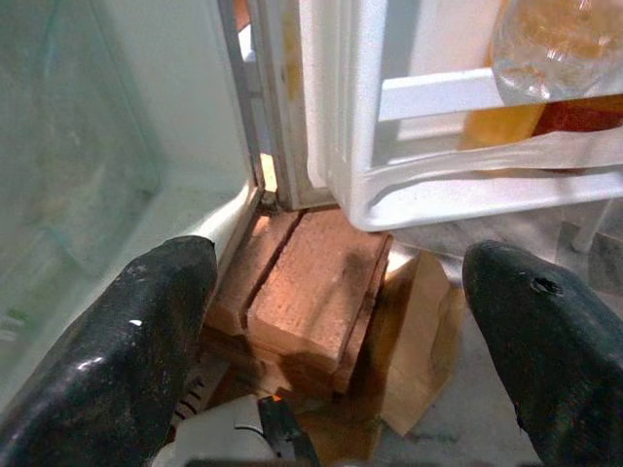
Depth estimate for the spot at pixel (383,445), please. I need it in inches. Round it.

19 in.

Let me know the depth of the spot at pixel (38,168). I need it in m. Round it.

0.27 m.

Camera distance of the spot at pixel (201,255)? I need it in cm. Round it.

9 cm.

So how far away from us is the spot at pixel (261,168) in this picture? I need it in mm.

387 mm.

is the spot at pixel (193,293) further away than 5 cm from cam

Yep.

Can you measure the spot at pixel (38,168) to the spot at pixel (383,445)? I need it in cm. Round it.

47 cm.

